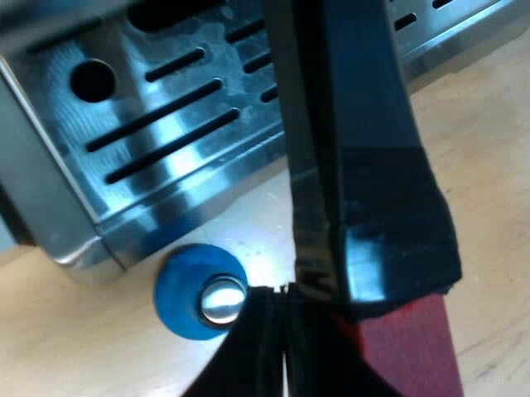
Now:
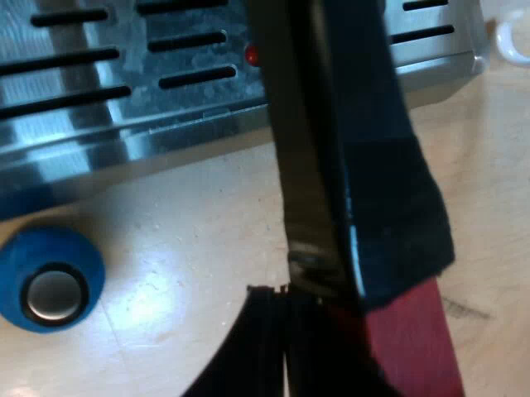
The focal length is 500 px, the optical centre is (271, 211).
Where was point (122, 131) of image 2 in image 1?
[240, 149]
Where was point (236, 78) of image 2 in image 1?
hidden
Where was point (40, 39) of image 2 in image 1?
[156, 91]
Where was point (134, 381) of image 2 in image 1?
hidden
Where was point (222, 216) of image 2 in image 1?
hidden
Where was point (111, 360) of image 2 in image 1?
hidden
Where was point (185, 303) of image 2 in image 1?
hidden
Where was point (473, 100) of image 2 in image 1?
out of view
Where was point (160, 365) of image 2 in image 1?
hidden
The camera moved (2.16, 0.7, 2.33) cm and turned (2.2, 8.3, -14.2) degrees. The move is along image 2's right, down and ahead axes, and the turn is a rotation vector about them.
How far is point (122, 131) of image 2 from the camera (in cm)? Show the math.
Same point in image 1: (240, 149)
Lens distortion: small
Without the rotation = (240, 149) rotated by (-2.2, -8.3, 14.2) degrees = (181, 153)
Parallax in x = 181 - 122 = 59 px
Pixels from centre = 181 - 271 = -90 px
Depth = (focal length * move right - pixels from centre * move ahead) / parallax = (500 * 2.16 - (-90) * 2.33) / 59 = (1080 - (-209.7)) / 59 = 1289.7 / 59 = 21.9 cm
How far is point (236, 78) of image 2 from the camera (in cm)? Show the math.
Same point in image 1: hidden, so can't triangulate
Depth ≈ 24.2 cm
